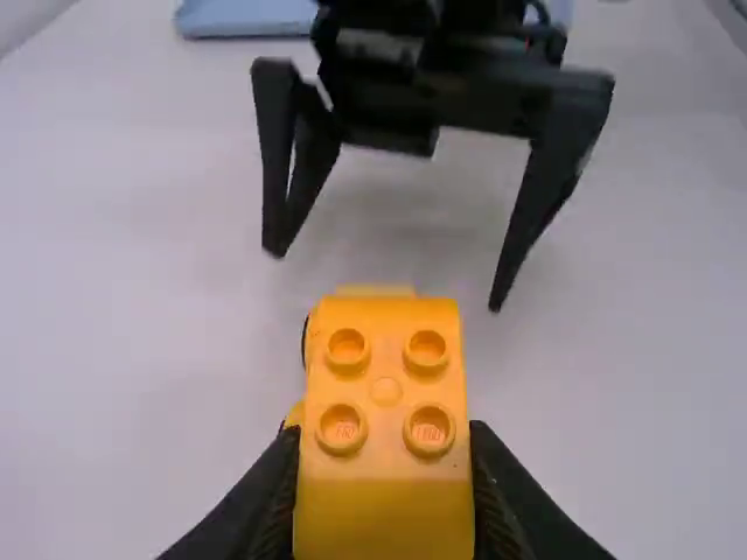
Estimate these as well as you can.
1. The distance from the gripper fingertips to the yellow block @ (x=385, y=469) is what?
It measures 0.013 metres.
